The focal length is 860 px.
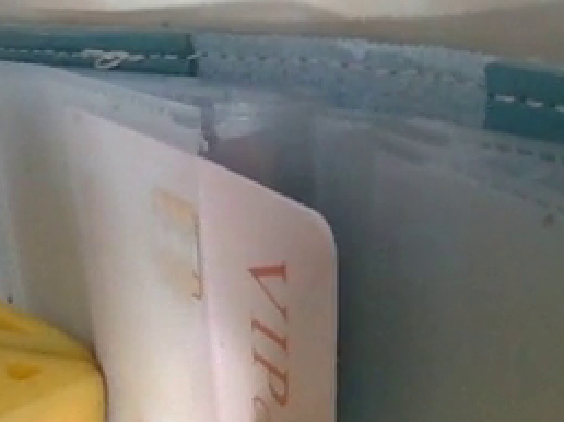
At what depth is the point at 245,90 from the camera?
0.095m

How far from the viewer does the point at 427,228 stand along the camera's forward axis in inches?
3.16

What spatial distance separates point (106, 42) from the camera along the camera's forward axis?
112 millimetres

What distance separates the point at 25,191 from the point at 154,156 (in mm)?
40

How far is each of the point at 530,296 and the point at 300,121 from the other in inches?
1.17

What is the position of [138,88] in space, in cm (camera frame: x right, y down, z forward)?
(-1.7, -1.5, 10.2)

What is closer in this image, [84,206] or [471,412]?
[471,412]

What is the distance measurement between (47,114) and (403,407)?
6.4cm

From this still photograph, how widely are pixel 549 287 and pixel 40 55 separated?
0.264 feet

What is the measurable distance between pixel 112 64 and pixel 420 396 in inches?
2.28

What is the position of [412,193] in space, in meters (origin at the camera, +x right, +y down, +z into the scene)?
(0.012, -0.002, 0.081)

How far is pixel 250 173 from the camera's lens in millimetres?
91

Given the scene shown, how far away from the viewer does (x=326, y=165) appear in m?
0.088

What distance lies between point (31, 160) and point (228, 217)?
49 mm

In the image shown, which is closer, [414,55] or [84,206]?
[414,55]

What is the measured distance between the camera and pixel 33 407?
0.359 ft

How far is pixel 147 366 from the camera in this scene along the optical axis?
4.48 inches

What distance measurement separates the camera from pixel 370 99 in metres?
0.086

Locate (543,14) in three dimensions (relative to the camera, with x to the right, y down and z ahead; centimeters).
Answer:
(2.3, -1.7, 7.5)

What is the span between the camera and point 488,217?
0.248ft

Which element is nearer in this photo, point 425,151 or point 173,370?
point 425,151
